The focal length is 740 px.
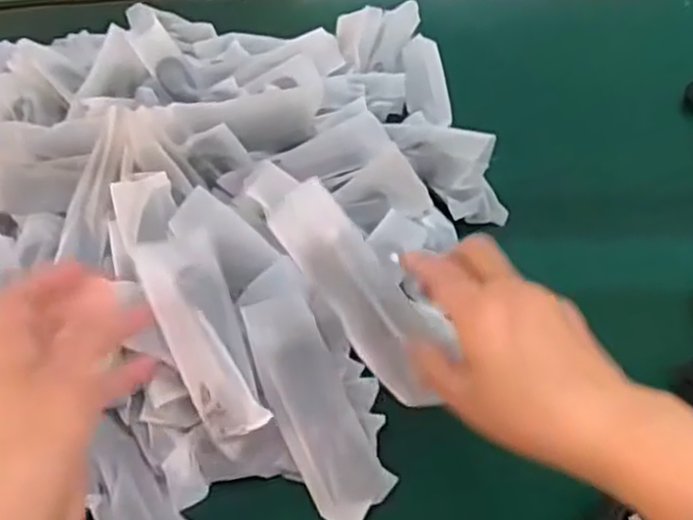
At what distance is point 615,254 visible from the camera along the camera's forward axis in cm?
68.1

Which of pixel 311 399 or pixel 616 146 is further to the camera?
pixel 616 146

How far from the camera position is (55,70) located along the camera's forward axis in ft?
2.26

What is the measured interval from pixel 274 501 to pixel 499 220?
305 mm

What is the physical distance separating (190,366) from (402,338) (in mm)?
142

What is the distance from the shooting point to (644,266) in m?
0.67

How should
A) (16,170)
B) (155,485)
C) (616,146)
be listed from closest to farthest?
(155,485) → (16,170) → (616,146)

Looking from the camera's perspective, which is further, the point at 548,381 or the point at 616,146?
the point at 616,146

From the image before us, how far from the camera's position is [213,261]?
519mm

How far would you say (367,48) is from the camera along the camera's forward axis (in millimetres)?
806

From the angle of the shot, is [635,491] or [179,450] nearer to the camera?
[635,491]

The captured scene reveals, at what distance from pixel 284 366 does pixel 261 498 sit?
0.617ft

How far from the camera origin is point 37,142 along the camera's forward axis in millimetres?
625

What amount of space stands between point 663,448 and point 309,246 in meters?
0.22

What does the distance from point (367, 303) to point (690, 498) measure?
19.3 centimetres

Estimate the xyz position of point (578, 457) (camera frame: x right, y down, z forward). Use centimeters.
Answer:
(10.1, 8.6, 33.2)

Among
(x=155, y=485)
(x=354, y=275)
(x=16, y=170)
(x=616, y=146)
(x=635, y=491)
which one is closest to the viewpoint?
(x=635, y=491)

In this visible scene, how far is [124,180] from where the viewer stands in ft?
1.83

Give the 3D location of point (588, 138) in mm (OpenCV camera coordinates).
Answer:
(224, -113, 692)

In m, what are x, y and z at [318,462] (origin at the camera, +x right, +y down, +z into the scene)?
(-0.018, 0.127, 0.475)

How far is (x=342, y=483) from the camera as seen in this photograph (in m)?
0.47

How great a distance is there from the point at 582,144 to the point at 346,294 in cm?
35.6

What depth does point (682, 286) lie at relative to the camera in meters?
0.65
